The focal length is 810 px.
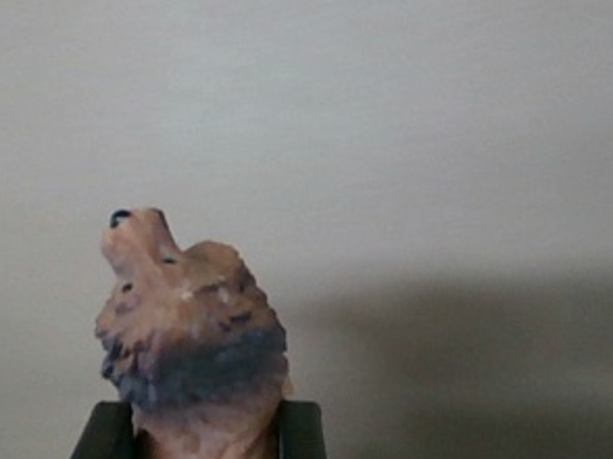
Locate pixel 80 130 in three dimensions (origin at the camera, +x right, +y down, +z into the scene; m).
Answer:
(-0.086, -0.038, 0.299)

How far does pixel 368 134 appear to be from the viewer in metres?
0.288

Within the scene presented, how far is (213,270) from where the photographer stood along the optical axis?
6.04 inches

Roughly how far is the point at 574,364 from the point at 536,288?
28 millimetres

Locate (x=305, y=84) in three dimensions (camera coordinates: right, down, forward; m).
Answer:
(-0.001, -0.052, 0.288)

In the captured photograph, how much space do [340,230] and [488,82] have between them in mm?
73

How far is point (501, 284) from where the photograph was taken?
0.941 ft

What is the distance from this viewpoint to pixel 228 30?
0.290 m

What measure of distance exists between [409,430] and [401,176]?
8.9 centimetres

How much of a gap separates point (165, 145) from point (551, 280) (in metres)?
0.144

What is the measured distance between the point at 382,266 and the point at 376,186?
0.092ft

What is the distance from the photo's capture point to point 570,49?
0.278 metres

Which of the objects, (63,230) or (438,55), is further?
(63,230)

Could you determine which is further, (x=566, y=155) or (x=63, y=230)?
(x=63, y=230)

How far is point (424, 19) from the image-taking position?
282 mm

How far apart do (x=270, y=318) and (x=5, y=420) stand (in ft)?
0.642

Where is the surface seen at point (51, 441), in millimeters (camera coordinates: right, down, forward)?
(-97, 80, 310)

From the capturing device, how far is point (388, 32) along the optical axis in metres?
0.284

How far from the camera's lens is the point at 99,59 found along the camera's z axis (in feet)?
0.972

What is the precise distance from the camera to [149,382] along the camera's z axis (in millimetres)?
143
